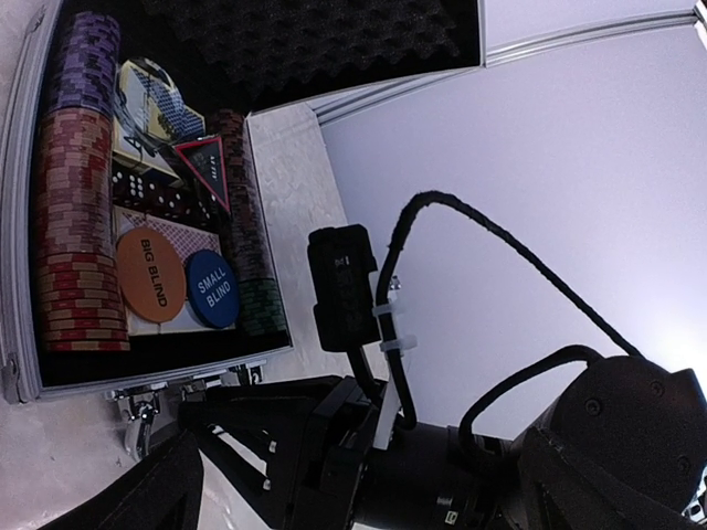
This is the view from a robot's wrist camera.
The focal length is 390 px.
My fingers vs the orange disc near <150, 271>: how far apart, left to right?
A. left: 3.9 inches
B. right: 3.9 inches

A

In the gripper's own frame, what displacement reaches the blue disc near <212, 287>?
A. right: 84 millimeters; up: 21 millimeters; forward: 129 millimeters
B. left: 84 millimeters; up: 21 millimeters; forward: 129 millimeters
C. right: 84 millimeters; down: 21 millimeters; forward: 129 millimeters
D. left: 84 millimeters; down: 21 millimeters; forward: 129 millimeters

D

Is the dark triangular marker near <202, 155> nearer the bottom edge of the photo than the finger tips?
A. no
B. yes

A

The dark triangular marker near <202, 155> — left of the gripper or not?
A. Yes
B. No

A

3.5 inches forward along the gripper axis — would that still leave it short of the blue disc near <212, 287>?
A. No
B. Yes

B

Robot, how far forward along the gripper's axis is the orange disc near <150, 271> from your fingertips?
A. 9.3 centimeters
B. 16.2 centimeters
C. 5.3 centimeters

A

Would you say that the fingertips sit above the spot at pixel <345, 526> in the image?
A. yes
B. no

A

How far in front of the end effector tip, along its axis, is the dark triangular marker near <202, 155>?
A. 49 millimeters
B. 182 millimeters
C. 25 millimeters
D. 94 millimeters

B

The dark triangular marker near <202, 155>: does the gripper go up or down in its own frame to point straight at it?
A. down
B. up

B

